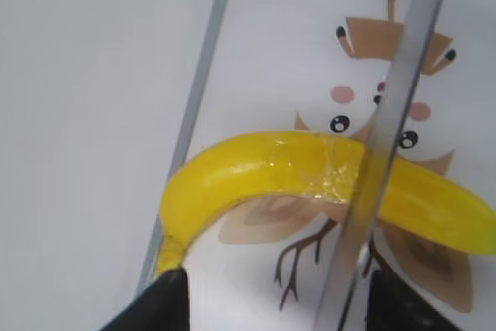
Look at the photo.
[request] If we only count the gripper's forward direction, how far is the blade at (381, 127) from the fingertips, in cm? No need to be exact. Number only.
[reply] 15
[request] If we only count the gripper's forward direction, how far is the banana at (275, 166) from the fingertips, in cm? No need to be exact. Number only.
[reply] 12
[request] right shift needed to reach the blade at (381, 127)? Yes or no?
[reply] yes
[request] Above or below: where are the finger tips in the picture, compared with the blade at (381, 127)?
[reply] below
